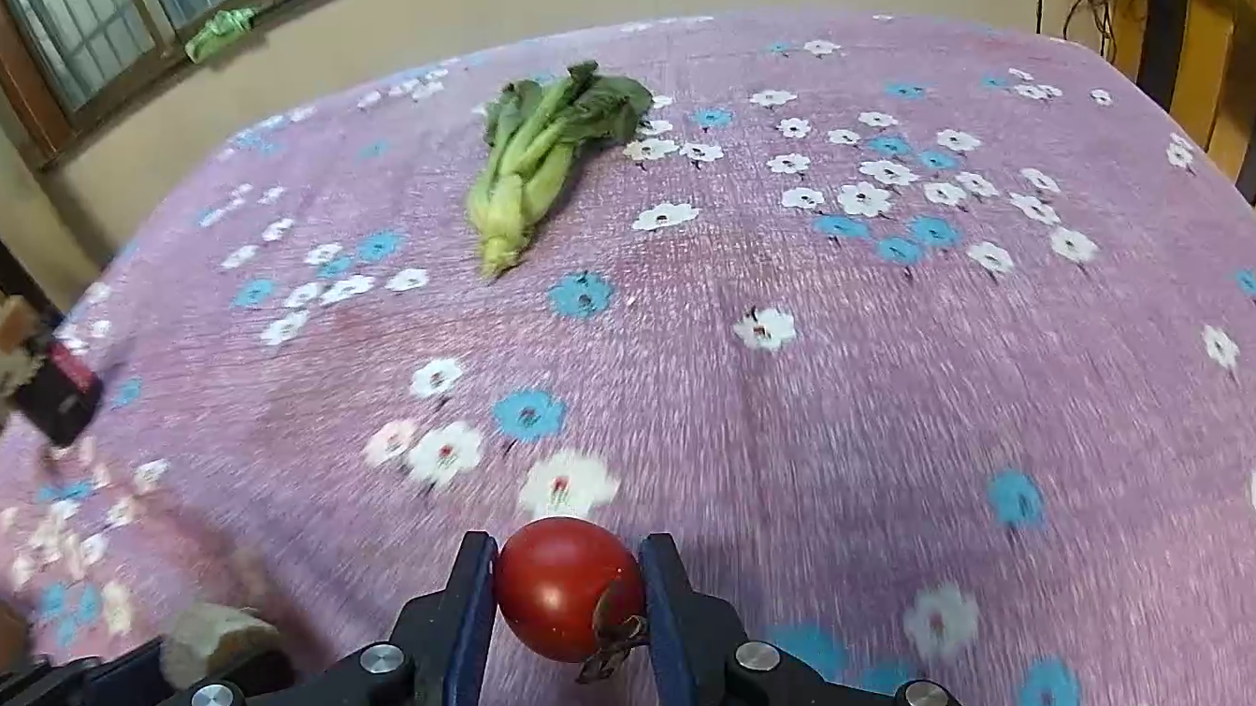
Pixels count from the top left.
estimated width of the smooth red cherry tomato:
0.028 m
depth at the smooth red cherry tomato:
0.109 m
